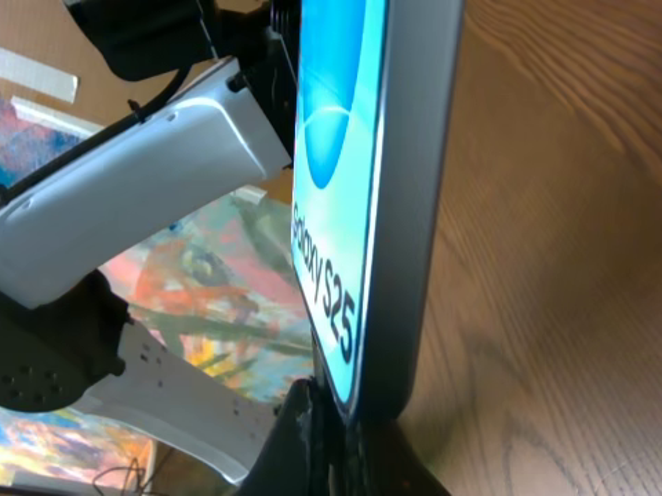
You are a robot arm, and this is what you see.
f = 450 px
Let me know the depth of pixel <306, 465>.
2.6 inches.
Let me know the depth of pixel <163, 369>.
14.2 inches.
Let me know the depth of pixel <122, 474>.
64.3 inches.
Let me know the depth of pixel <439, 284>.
21.1 inches.
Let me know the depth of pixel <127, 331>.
13.5 inches.
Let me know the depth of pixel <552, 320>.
15.5 inches.
